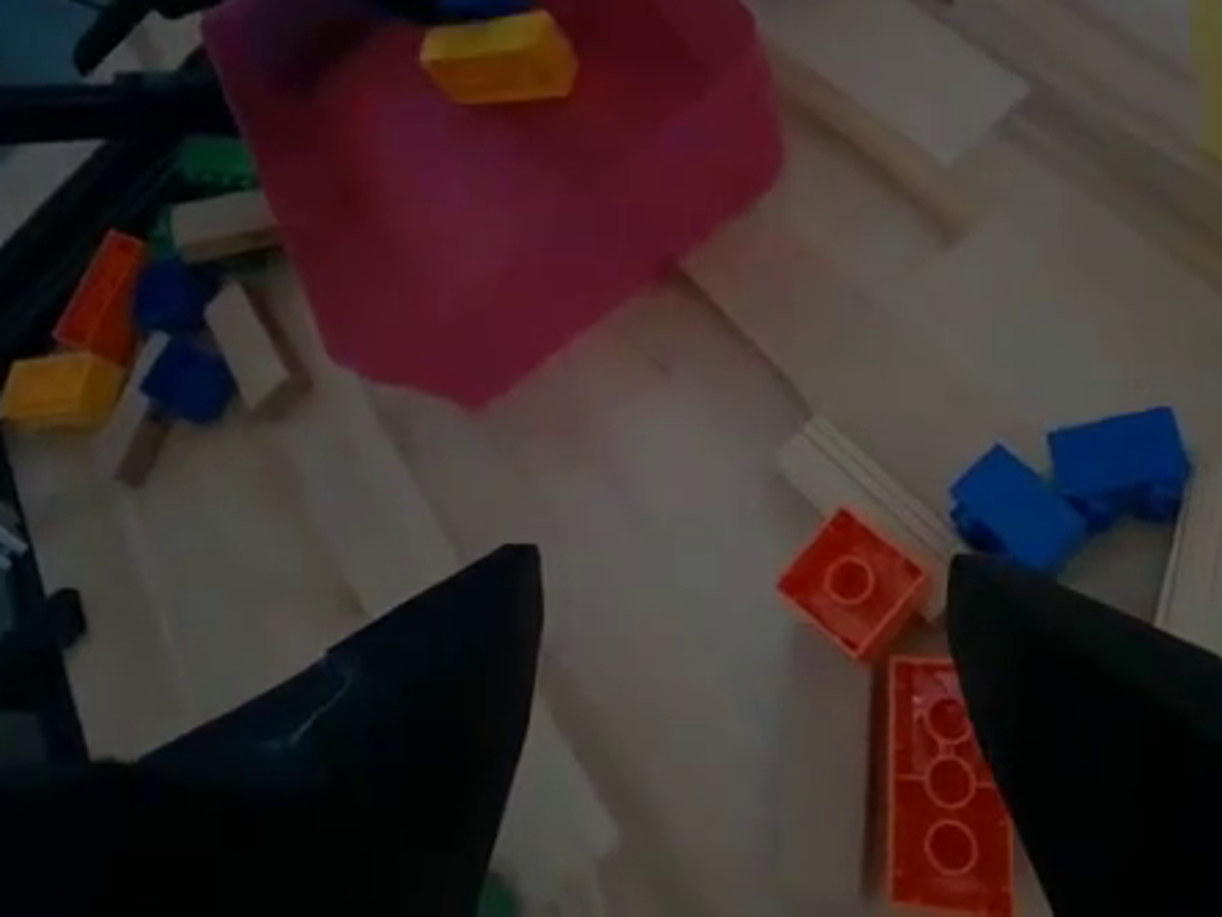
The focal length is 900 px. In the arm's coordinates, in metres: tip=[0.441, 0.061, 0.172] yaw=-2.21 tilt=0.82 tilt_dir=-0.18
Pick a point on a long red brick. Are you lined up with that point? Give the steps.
Long red brick: at (951, 778)
Going straight down, the gripper lands at: (974, 681)
Gap right in the image ≈ -0.005 m
Gap up in the image ≈ -0.026 m
Image right, in the arm's axes = (cos(yaw), sin(yaw)) = (cos(-2.21), sin(-2.21)) = (-0.597, -0.803)
Image up, in the arm's axes = (-sin(yaw), cos(yaw)) = (0.803, -0.597)
Move = gap right × image right + gap up × image up = -0.005 × (-0.597, -0.803) + (-0.026) × (0.803, -0.597) = (-0.018, 0.020) m
Target = tip + move = (0.441, 0.061) + (-0.018, 0.020) = (0.423, 0.081) m
Distance to move = √((-0.018)² + 0.020²) = 0.027 m
Lined up (within 0.02 m)? 0.027 ≥ 0.02, so no
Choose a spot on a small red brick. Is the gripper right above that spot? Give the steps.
Small red brick: at (858, 591)
Going straight down, the gripper lands at: (974, 681)
Gap right in the image ≈ -0.023 m
Gap up in the image ≈ 0.023 m
Image right, in the arm's axes = (cos(yaw), sin(yaw)) = (cos(-2.21), sin(-2.21)) = (-0.597, -0.803)
Image up, in the arm's axes = (-sin(yaw), cos(yaw)) = (0.803, -0.597)
Move = gap right × image right + gap up × image up = -0.023 × (-0.597, -0.803) + 0.023 × (0.803, -0.597) = (0.032, 0.005) m
Target = tip + move = (0.441, 0.061) + (0.032, 0.005) = (0.473, 0.066) m
Distance to move = √(0.032² + 0.005²) = 0.032 m
Lined up (within 0.02 m)? 0.032 ≥ 0.02, so no
